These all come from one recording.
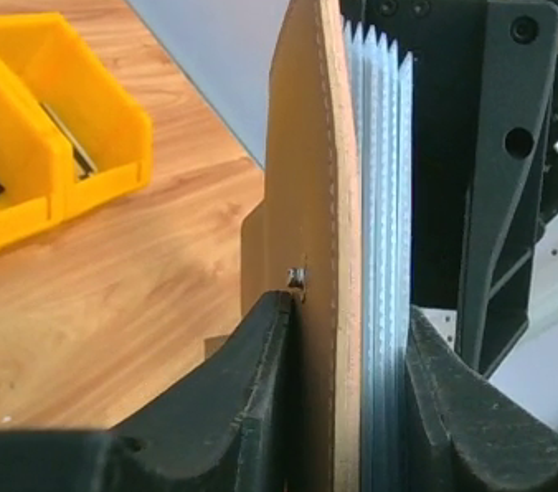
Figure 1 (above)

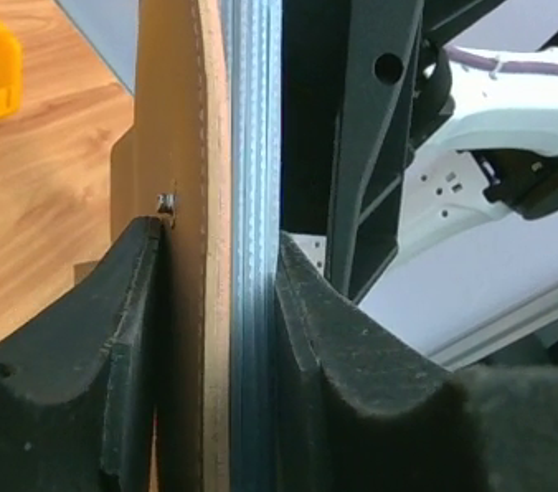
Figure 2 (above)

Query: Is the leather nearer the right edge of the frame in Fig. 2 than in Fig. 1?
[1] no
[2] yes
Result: 1
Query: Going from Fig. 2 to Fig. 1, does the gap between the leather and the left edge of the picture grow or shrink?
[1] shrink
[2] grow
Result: 2
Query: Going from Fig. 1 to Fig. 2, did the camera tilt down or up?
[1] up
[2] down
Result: 2
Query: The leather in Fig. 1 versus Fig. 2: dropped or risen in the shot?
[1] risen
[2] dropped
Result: 2
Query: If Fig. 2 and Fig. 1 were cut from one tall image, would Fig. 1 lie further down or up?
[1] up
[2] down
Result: 1
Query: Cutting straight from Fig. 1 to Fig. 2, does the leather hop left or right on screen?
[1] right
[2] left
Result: 2
